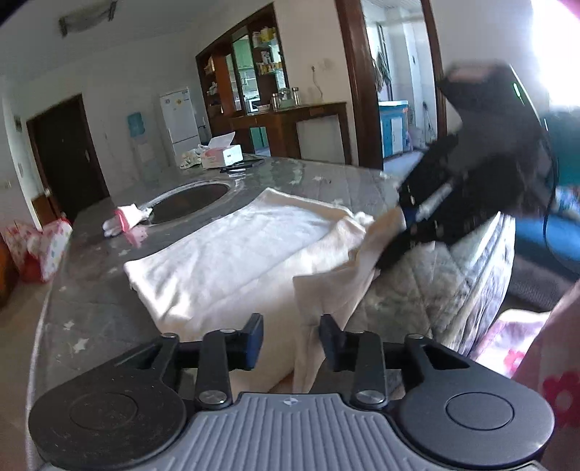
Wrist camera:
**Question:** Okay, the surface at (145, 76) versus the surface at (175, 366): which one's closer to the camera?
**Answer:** surface at (175, 366)

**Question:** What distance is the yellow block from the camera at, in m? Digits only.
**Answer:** Yellow block not found

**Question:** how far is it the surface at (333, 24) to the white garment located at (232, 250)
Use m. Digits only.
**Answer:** 2.39

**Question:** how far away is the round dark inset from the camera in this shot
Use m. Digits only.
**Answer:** 0.57

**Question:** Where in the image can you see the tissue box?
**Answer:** (221, 152)

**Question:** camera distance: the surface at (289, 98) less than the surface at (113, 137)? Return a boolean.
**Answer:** True

